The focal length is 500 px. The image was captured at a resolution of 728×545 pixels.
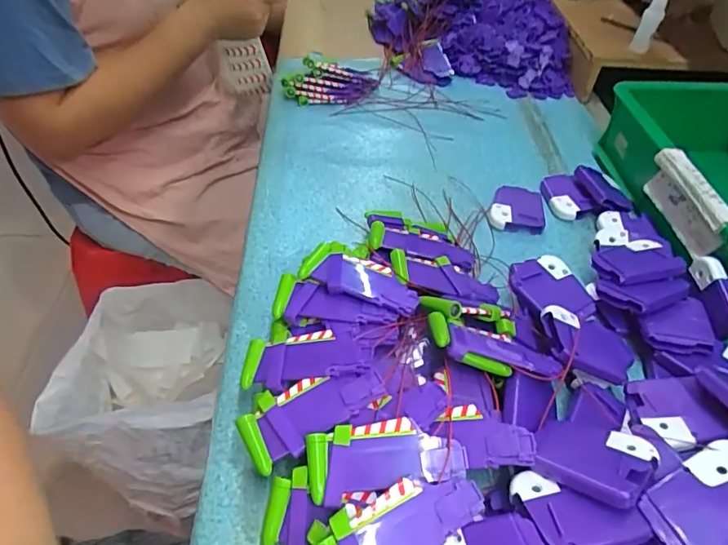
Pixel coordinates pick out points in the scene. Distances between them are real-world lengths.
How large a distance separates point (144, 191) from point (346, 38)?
0.382 metres

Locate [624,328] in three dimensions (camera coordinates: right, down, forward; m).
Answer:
(0.206, 0.044, 0.398)

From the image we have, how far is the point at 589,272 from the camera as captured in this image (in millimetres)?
445

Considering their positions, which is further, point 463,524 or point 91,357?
point 91,357

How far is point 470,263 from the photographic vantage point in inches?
16.87

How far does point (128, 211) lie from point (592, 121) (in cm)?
64.5

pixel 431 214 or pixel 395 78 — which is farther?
pixel 395 78

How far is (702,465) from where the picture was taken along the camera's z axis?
275 mm

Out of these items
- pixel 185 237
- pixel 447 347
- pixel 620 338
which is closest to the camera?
pixel 447 347

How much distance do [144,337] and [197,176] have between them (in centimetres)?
28.7

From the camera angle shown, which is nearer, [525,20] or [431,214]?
[431,214]

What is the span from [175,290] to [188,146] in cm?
25.5

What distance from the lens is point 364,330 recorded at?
0.349 meters

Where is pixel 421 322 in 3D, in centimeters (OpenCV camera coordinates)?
(4.0, 3.5, 35.1)

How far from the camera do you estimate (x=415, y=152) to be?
562 millimetres

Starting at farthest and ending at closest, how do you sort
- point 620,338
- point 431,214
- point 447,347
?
point 431,214 > point 620,338 > point 447,347

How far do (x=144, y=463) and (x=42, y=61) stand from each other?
0.519 metres

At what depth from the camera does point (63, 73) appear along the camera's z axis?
0.561 metres

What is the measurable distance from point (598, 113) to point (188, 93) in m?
0.532

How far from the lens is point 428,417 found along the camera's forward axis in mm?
303

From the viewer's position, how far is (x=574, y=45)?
0.652 meters

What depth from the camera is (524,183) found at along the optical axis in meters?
0.515

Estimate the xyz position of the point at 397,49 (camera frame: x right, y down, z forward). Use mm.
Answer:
(47, -311, 701)
